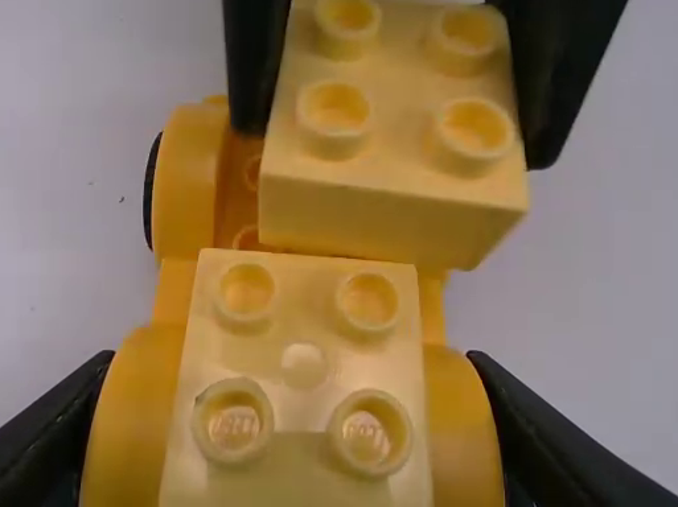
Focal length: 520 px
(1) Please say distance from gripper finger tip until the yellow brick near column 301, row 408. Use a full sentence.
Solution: The gap between the jaw tips and the yellow brick near column 301, row 408 is about 1.3 inches.
